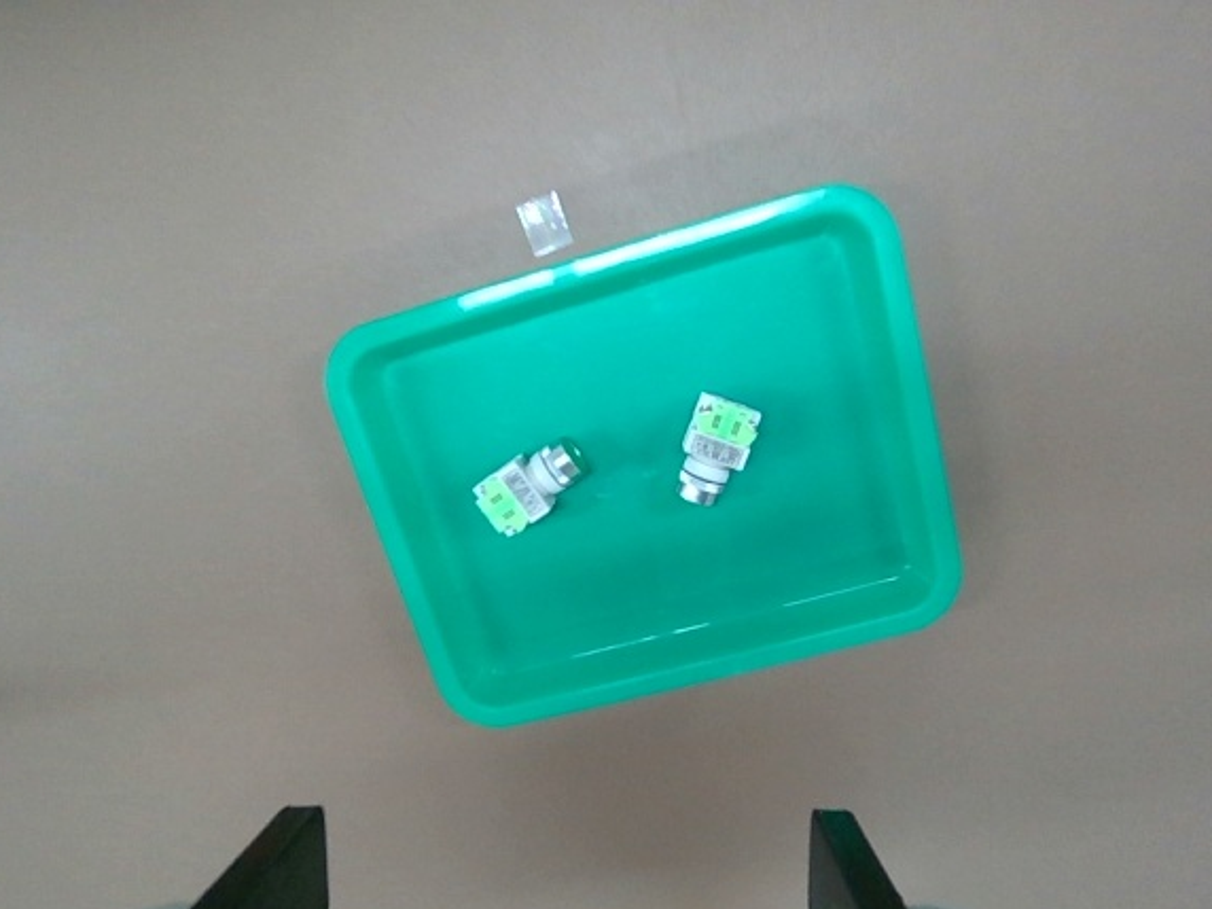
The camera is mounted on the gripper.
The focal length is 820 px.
- object width the green tray: 32.6 centimetres
